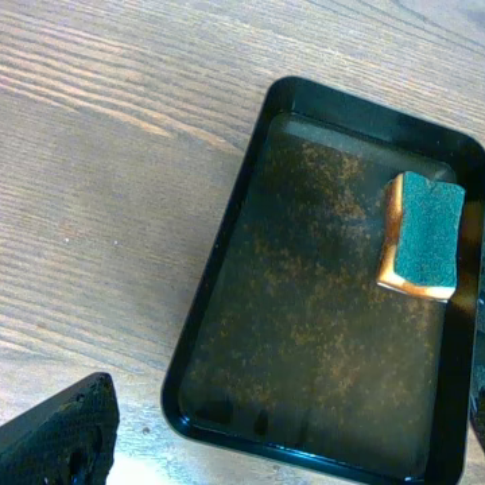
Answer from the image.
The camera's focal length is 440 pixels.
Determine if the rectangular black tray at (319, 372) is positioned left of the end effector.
No.
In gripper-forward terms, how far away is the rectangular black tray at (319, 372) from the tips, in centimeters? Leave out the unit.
16.0
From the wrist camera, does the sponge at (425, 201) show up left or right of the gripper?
right
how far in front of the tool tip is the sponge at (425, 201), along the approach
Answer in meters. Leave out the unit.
0.246
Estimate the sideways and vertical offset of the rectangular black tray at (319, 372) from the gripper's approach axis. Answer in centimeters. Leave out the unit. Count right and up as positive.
(1.5, -13.9)
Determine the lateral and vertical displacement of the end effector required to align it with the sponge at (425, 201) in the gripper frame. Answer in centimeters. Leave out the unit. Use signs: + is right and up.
(9.7, -4.7)
